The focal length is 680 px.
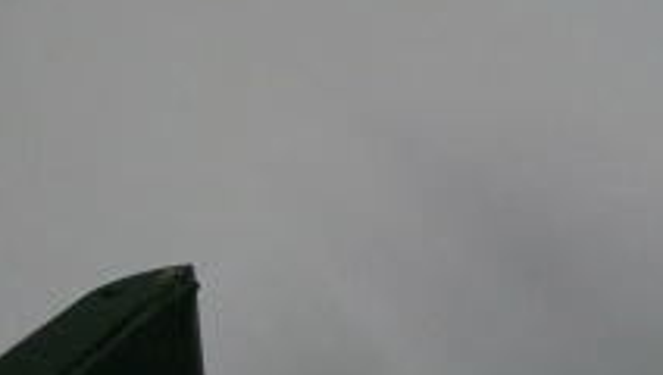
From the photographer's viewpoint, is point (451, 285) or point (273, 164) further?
point (273, 164)

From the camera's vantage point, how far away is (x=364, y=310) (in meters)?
0.15

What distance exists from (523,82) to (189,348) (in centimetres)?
12.7

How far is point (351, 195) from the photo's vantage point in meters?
0.17

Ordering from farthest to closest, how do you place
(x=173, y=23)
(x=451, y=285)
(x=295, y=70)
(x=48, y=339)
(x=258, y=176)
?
(x=173, y=23), (x=295, y=70), (x=258, y=176), (x=451, y=285), (x=48, y=339)

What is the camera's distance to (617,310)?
0.441ft

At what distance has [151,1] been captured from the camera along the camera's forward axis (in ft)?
0.80

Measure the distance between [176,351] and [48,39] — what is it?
18.4 centimetres

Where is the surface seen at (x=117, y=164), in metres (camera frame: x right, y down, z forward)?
(-0.056, -0.006, 0.197)

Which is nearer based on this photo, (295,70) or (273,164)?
(273,164)

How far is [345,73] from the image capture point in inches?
7.87

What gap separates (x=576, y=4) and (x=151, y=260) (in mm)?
139

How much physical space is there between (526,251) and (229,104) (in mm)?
97

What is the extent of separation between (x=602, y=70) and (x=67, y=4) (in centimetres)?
17.8

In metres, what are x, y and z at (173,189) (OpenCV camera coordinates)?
(-0.040, 0.001, 0.186)

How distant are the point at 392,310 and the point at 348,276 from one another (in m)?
0.01

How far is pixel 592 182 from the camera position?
15.6 centimetres

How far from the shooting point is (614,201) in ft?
0.50

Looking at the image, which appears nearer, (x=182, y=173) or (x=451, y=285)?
(x=451, y=285)

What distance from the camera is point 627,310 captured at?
0.439ft

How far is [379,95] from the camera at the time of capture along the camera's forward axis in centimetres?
19.1

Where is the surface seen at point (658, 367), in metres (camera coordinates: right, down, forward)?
(0.065, 0.036, 0.125)

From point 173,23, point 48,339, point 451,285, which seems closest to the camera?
point 48,339
